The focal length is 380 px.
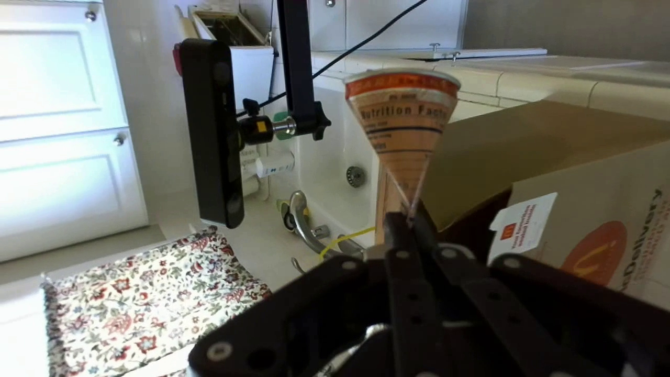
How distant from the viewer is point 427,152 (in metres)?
0.15

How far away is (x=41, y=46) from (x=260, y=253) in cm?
90.0

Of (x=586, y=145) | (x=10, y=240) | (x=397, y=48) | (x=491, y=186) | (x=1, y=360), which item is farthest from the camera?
(x=397, y=48)

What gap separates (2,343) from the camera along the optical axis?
3.013 ft

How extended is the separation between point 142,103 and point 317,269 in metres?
1.67

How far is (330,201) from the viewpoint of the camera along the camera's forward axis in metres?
1.38

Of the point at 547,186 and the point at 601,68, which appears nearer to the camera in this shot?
the point at 547,186

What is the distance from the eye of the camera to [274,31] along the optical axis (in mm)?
1328

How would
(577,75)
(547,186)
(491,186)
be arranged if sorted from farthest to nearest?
(577,75)
(491,186)
(547,186)

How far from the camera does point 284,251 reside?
4.324 ft

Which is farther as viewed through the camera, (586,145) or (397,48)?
(397,48)

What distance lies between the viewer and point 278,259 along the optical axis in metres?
1.27

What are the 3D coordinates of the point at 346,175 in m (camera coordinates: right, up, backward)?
(0.034, 0.058, -1.474)

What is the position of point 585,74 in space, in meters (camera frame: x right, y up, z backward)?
(0.399, 0.187, -0.619)

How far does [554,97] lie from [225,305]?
850 mm

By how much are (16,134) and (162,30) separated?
62.3 cm

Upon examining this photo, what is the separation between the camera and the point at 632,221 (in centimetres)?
44.5

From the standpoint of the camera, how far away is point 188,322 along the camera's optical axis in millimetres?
943

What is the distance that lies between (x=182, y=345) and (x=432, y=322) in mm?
949

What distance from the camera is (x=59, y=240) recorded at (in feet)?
4.38

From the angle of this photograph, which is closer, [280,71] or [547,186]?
[547,186]

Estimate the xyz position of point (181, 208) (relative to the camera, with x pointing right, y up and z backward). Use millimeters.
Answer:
(-673, -75, -1657)

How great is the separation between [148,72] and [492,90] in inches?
52.77
